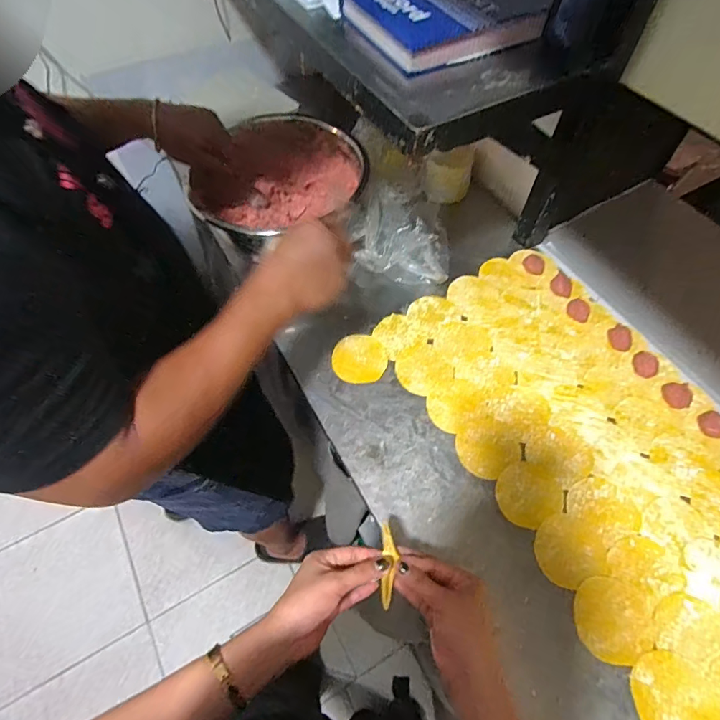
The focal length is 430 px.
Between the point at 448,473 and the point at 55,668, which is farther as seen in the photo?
the point at 55,668

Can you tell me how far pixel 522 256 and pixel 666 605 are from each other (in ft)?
1.71

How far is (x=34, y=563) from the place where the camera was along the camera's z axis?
124.7 cm

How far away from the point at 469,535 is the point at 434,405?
174 mm

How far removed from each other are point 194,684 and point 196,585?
1018mm

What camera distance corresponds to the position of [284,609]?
372 millimetres

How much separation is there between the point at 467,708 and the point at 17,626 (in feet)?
4.56

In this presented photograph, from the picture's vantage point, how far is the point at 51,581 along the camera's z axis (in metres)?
1.22

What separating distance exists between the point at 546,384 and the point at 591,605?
27.6 centimetres

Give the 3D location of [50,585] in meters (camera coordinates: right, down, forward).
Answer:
(-0.884, 0.644, 1.220)

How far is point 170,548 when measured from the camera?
1253 millimetres

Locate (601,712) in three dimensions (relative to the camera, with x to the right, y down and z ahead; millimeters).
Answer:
(243, 354, 430)

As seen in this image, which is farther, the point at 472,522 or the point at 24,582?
the point at 24,582

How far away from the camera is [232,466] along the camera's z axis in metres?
0.85

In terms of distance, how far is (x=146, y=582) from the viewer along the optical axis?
1220 mm

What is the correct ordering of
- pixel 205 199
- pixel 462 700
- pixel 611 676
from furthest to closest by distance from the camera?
pixel 205 199, pixel 611 676, pixel 462 700

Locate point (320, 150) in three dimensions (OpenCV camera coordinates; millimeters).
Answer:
(-70, -367, 750)

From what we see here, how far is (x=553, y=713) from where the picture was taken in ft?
1.41

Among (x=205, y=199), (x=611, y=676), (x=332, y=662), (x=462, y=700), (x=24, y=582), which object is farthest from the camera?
(x=24, y=582)

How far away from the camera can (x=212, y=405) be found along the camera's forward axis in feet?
1.35

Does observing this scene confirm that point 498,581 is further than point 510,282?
No

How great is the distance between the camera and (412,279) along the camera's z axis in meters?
0.72

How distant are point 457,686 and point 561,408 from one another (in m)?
0.37
